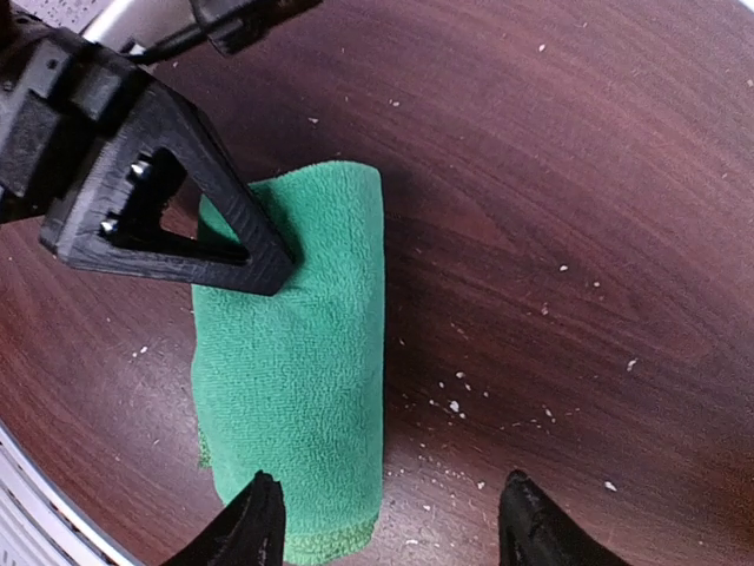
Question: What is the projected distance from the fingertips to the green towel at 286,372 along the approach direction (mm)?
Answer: 48 millimeters

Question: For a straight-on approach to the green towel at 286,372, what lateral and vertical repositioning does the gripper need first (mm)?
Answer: 35 millimeters left, 4 millimeters up

